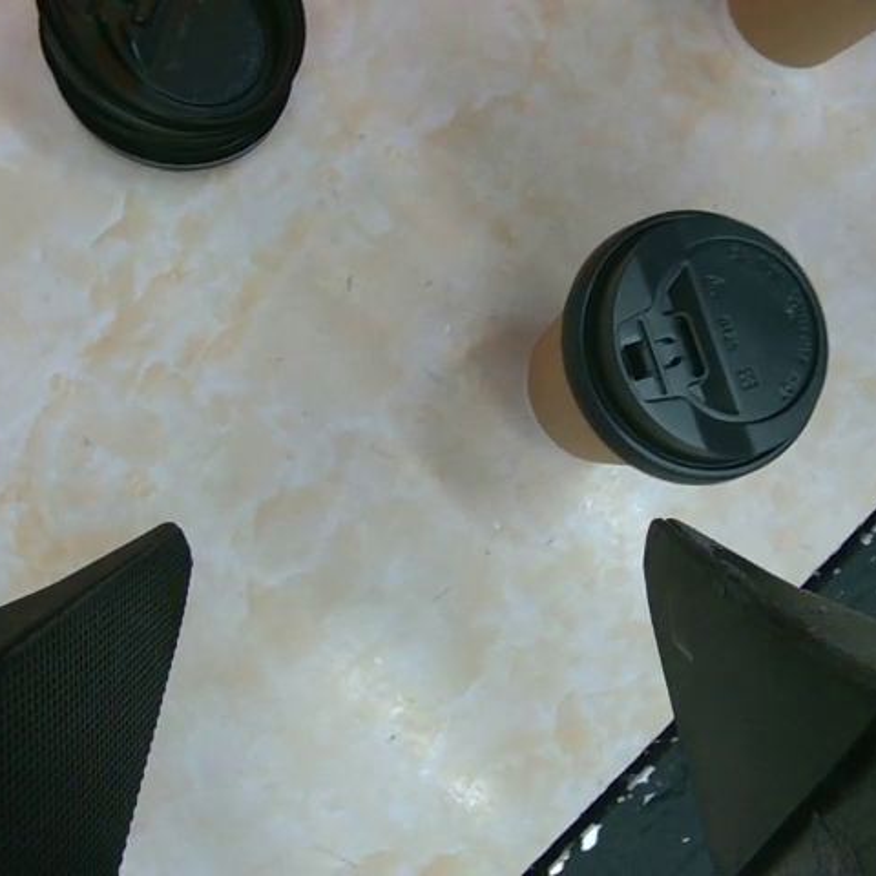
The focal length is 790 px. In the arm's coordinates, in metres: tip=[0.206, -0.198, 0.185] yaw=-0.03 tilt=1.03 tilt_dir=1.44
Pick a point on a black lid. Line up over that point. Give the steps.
Black lid: at (696, 333)
Going straight down, the gripper lands at: (344, 552)
Gap right in the picture ≈ 0.099 m
Gap up in the picture ≈ 0.065 m
Picture right, in the arm's axes = (cos(yaw), sin(yaw)) = (cos(-0.03), sin(-0.03)) = (1.000, -0.030)
Picture up, in the arm's axes = (-sin(yaw), cos(yaw)) = (0.030, 1.000)
Move = gap right × picture right + gap up × picture up = 0.099 × (1.000, -0.030) + 0.065 × (0.030, 1.000) = (0.101, 0.062) m
New position = tip + move = (0.206, -0.198) + (0.101, 0.062) = (0.307, -0.136) m
Length of the move = √(0.101² + 0.062²) = 0.119 m
Lined up before moving (within 0.02 m)? 0.119 ≥ 0.02, so no
